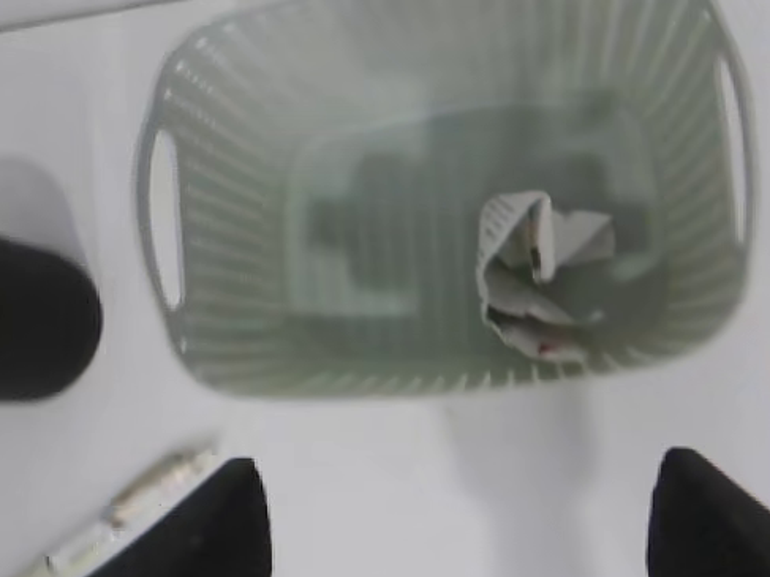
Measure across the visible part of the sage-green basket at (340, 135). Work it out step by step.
Actual span ≈ 25.2 cm
Edges: (138, 198), (753, 198)
Span in pixels = 753 − 138 = 615 px
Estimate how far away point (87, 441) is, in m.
0.372
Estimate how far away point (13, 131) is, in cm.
38.4
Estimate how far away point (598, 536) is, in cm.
34.1
